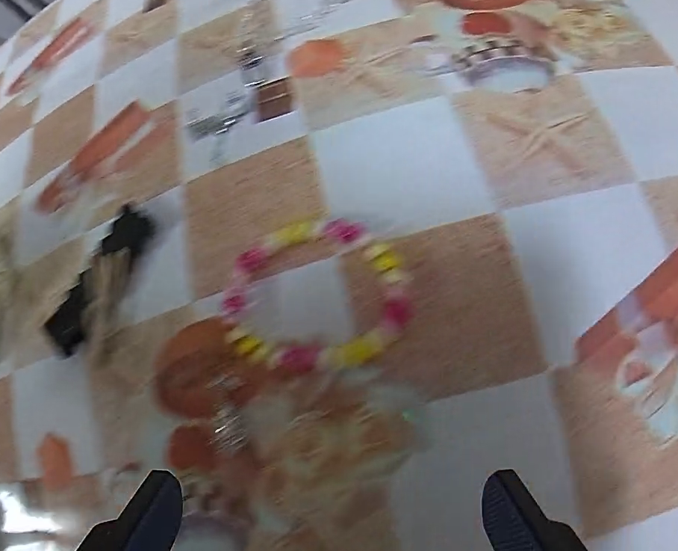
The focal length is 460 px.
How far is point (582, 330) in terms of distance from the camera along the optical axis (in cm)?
15.1

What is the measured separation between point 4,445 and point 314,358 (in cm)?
19.7

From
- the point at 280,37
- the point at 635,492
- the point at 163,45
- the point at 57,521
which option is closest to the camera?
the point at 635,492

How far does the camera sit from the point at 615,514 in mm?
126

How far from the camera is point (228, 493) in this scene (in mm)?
163

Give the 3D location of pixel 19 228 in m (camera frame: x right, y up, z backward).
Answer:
(-0.209, 0.041, -0.250)

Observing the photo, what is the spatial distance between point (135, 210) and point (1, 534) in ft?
0.680

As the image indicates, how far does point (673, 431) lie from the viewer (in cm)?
13.0

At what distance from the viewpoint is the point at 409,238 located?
17.9 cm

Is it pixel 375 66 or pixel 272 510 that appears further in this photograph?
pixel 375 66

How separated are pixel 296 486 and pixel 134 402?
0.279ft

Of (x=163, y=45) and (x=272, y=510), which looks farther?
(x=163, y=45)

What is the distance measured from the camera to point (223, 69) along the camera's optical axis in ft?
0.783

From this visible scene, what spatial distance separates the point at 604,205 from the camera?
164 mm

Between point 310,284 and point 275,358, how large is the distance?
32 millimetres

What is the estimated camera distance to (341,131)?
0.667ft

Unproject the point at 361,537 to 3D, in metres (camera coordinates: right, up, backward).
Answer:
(0.009, -0.093, -0.146)
